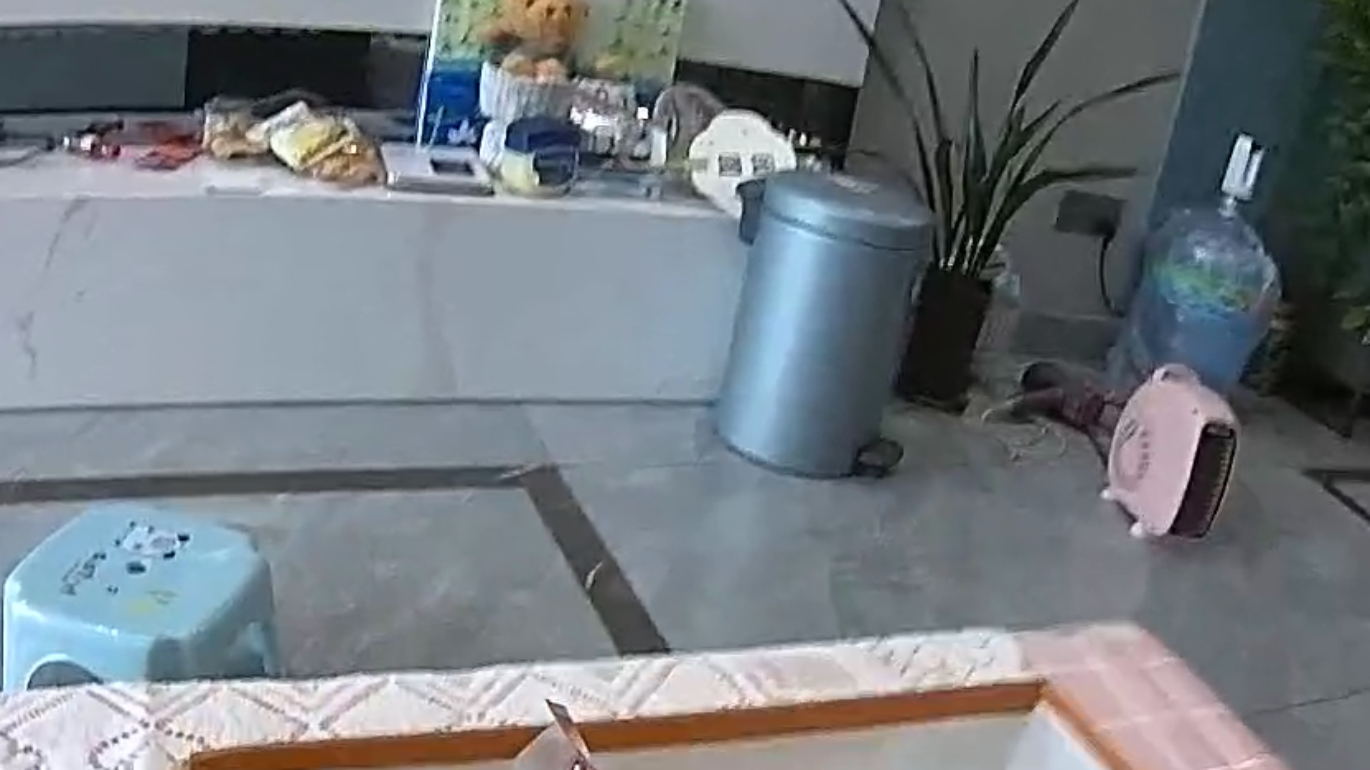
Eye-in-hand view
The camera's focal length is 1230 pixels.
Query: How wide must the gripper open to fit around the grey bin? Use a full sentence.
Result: The true width of the grey bin is 0.24 m.
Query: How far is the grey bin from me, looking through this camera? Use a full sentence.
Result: Relative to the camera, the grey bin sits at a depth of 1.58 m.
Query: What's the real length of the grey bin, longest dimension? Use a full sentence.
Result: The longest visible dimension of the grey bin is 0.43 m.
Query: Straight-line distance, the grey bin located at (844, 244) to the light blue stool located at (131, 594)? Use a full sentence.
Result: The light blue stool located at (131, 594) lies at a distance from the grey bin located at (844, 244) of about 1.04 m.
